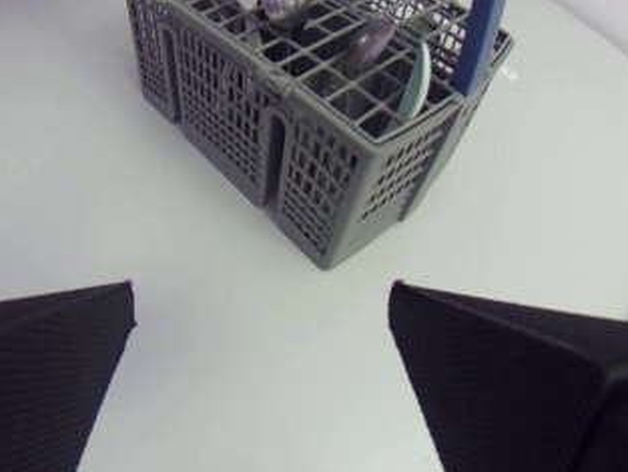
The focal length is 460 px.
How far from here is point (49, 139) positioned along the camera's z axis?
11.94 inches

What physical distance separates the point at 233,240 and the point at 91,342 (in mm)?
203

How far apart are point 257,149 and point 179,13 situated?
3.40 inches

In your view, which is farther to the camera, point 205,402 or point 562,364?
point 205,402

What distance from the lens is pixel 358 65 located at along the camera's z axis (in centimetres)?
19.1

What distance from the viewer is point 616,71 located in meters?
0.478

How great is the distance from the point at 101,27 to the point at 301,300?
333 mm

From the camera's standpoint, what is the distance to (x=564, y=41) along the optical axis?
0.487 meters

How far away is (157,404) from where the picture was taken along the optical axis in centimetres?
22.6

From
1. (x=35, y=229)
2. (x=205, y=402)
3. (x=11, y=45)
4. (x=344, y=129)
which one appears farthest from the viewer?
(x=11, y=45)

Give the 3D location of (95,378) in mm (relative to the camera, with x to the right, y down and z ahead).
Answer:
(-45, 31, 85)

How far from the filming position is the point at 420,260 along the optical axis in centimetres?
29.7

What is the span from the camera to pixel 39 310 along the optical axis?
66 millimetres

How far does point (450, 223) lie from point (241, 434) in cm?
19.6

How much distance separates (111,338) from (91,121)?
0.281 m

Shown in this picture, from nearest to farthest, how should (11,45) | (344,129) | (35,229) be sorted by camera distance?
(344,129)
(35,229)
(11,45)

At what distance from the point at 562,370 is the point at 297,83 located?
0.534ft

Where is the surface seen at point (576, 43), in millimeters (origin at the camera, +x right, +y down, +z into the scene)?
(357, -239, 494)

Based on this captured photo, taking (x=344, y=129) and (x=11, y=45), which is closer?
(x=344, y=129)

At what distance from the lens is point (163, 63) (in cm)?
26.8

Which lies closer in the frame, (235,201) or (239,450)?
(239,450)

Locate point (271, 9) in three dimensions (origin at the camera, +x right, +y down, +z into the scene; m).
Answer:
(-0.018, -0.102, 0.187)

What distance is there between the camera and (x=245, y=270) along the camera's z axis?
276mm
